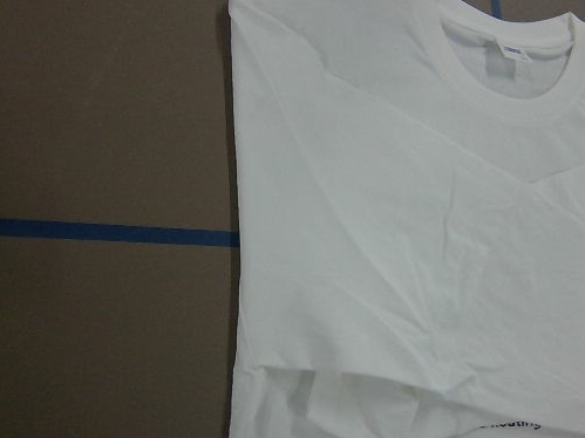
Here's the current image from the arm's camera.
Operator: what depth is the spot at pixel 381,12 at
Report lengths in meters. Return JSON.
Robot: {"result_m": 0.435}
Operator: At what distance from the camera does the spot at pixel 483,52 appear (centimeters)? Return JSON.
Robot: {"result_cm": 46.3}
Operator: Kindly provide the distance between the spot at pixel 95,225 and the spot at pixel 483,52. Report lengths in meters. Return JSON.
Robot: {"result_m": 0.345}
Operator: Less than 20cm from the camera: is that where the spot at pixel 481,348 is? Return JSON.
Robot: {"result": false}
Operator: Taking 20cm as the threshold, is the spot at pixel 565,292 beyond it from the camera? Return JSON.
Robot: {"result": true}
